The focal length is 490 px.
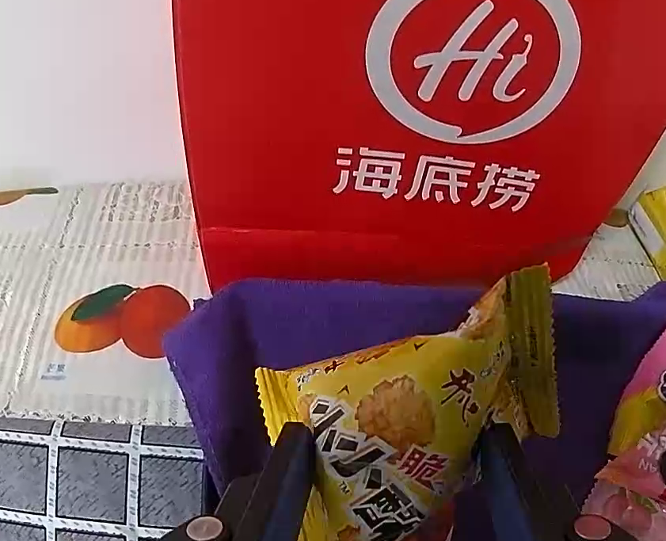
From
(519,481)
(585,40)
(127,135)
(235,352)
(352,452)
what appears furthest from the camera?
(127,135)

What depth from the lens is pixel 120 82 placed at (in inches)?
11.12

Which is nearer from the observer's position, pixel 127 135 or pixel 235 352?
pixel 235 352

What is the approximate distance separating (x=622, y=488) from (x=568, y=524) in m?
0.140

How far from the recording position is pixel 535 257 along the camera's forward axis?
0.863ft

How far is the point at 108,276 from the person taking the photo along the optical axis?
28.2 centimetres

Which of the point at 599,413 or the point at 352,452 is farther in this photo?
the point at 599,413

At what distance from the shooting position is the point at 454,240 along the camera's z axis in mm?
252

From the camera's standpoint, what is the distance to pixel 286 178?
0.726 feet

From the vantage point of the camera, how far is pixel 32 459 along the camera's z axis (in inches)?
7.68

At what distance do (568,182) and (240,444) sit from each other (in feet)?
0.651

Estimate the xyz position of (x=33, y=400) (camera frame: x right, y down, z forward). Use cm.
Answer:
(-16.4, 6.5, 22.1)

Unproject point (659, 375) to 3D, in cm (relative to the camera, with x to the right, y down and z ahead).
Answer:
(17.1, 5.3, 21.2)

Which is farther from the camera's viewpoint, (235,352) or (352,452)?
(235,352)

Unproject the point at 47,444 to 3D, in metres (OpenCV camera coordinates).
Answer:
(-0.144, 0.081, 0.201)

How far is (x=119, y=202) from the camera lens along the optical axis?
323mm

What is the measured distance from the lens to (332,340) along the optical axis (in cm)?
24.2

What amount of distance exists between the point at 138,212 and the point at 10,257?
9.9cm

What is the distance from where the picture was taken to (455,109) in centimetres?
19.0

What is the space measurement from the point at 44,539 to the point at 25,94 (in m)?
0.273

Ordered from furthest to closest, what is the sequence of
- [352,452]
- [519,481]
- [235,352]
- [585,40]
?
[235,352]
[585,40]
[352,452]
[519,481]

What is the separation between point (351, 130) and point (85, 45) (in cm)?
19.6

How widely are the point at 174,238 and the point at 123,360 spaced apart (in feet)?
0.307
